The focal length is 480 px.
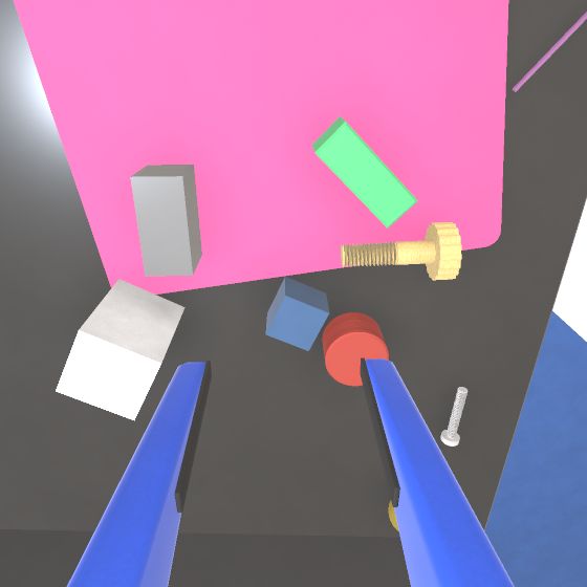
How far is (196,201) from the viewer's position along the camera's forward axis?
32.5 centimetres

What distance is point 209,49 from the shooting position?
28.9cm

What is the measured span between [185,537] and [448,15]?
2.115 feet

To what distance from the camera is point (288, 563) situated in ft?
2.009

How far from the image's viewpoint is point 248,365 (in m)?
0.387

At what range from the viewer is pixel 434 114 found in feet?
1.007

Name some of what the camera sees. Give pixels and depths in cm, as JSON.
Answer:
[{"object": "block", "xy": [168, 219], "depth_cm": 29.4}, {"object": "bolt", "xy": [429, 251], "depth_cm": 31.8}, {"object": "cylinder", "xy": [351, 345], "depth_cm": 34.2}, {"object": "cube", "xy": [297, 313], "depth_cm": 33.0}, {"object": "hex key", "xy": [550, 51], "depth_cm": 29.2}]

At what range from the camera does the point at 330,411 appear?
1.336ft

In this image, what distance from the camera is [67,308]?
1.191 feet

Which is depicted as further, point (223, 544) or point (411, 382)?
point (223, 544)

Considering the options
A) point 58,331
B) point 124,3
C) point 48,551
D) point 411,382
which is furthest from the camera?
point 48,551

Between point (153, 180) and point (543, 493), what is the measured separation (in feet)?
5.358

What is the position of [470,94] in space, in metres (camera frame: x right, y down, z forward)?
(0.110, -0.124, 0.302)

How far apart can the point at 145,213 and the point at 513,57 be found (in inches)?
9.57

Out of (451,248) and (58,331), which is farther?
(58,331)

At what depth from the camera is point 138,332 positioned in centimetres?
30.8

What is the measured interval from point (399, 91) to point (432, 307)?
15.6 cm

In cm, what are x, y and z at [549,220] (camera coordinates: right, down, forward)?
(18.0, -5.1, 34.0)
